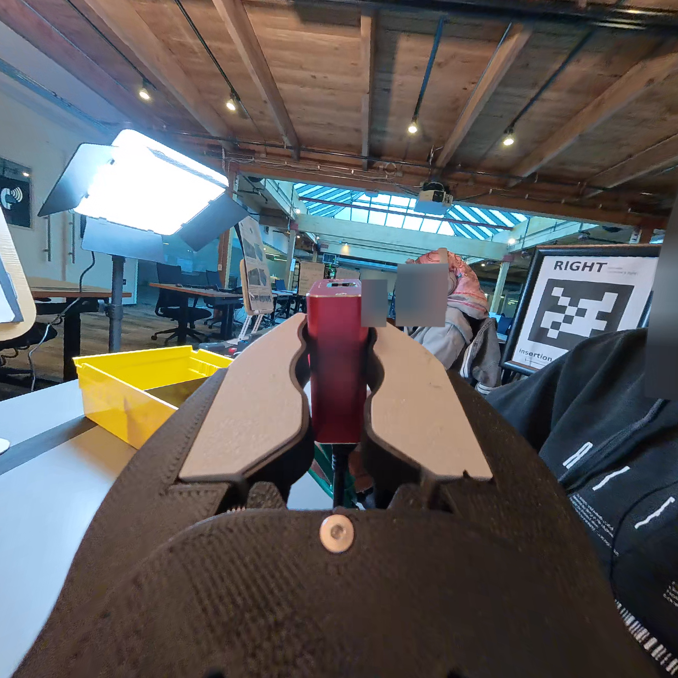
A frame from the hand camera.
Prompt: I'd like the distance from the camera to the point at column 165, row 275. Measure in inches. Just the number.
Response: 138.1

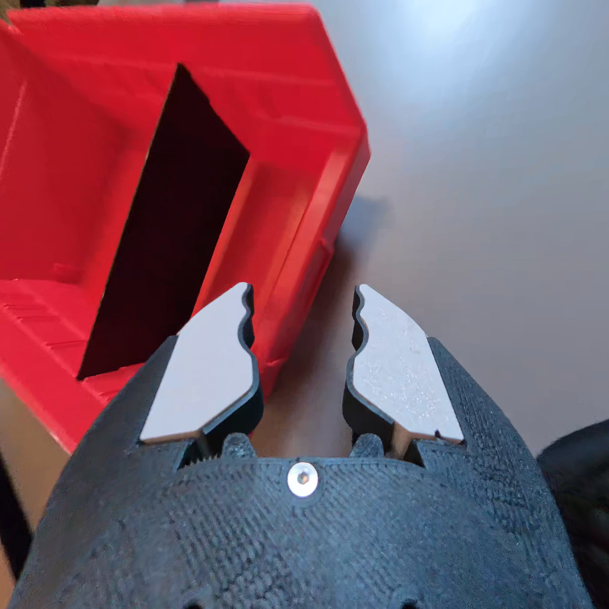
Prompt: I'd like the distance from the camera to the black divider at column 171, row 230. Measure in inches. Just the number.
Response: 6.8

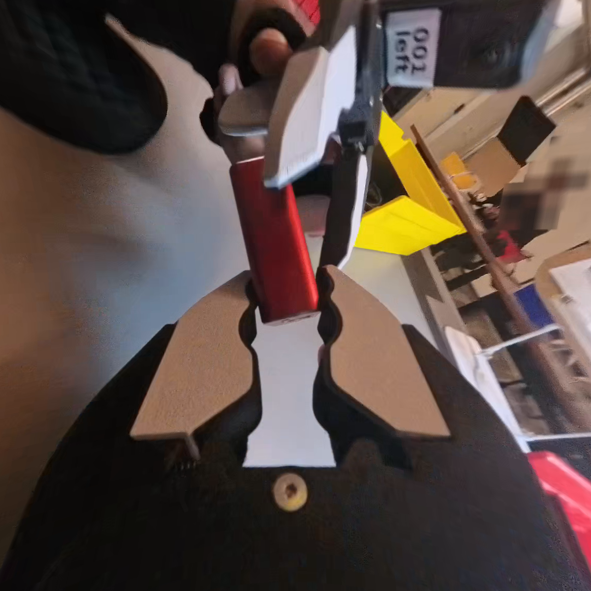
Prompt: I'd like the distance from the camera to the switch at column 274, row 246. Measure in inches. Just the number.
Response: 4.1

